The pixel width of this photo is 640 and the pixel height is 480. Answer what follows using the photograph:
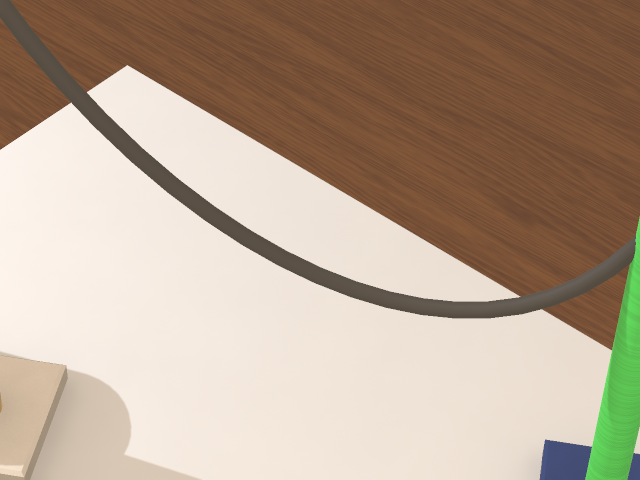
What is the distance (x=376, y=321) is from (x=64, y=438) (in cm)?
19.4

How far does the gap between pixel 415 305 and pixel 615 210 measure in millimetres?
1311

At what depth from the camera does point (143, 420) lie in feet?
3.204

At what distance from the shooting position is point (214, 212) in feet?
2.706

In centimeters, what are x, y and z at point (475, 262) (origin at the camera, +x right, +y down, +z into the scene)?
(17.9, 2.6, 204.7)

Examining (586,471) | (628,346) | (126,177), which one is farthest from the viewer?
(126,177)

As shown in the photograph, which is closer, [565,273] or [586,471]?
[586,471]

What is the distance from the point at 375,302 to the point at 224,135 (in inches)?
13.01

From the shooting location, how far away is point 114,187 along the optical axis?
111.0 centimetres

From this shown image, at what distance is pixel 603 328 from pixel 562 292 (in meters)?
1.180

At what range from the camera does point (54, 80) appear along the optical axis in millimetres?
783

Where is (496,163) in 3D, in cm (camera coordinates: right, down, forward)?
(21.5, -9.3, 217.0)

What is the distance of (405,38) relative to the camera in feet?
7.683

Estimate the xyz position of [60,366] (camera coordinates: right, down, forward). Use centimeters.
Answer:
(-14.4, 7.0, 98.3)

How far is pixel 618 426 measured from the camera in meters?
0.865

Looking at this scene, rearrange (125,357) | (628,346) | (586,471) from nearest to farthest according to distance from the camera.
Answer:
1. (628,346)
2. (586,471)
3. (125,357)

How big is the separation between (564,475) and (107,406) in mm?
253

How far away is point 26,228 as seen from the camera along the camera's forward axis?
1.082m

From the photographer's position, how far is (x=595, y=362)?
1015mm

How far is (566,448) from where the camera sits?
950 mm

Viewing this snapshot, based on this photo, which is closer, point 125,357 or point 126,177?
point 125,357

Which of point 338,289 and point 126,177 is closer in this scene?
point 338,289

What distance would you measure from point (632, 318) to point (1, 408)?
35.1 centimetres
